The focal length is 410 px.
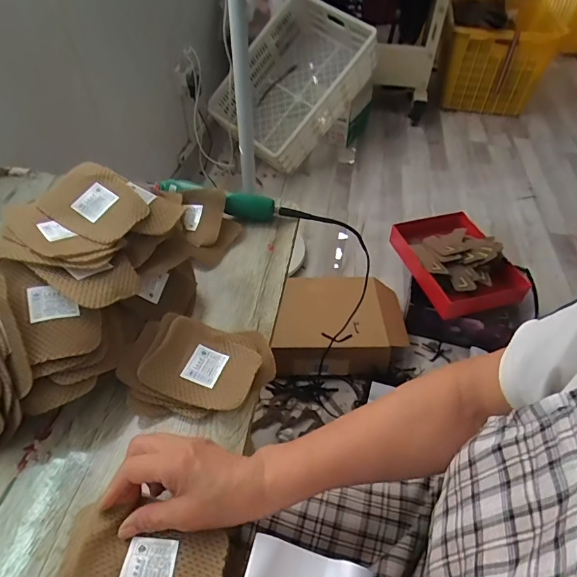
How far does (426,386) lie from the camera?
0.364 m

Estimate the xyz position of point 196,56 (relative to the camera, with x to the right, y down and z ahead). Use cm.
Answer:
(-34.4, -86.9, 155.1)

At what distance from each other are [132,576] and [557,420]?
0.322 metres

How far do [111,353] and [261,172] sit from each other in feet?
4.864

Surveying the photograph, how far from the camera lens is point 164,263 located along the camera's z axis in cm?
55.2

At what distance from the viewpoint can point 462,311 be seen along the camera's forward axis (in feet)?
3.544

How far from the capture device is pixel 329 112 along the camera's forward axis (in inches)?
68.75

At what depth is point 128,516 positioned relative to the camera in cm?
34.1

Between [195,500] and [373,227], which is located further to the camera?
[373,227]

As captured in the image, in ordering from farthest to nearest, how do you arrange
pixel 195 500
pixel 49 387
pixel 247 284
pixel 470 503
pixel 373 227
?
pixel 373 227 > pixel 247 284 > pixel 49 387 > pixel 195 500 > pixel 470 503

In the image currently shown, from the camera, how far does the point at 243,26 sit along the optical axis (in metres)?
0.930

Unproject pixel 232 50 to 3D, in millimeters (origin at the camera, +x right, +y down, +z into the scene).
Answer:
(-135, -576, 1002)

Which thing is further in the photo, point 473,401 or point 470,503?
point 473,401

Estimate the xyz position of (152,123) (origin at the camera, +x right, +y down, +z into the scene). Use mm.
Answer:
(-560, -679, 1706)

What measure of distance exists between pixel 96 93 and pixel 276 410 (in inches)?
55.91

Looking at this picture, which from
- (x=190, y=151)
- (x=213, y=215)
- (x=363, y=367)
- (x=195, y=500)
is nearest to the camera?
(x=195, y=500)

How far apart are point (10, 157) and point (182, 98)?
2.561 ft

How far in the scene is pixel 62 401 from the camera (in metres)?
0.412

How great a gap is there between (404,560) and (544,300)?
1280 millimetres

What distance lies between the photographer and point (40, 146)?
175.6 cm

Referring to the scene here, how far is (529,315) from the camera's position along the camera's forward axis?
3.602 feet

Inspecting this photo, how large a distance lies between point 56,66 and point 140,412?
1.704m

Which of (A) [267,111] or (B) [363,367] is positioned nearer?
(B) [363,367]
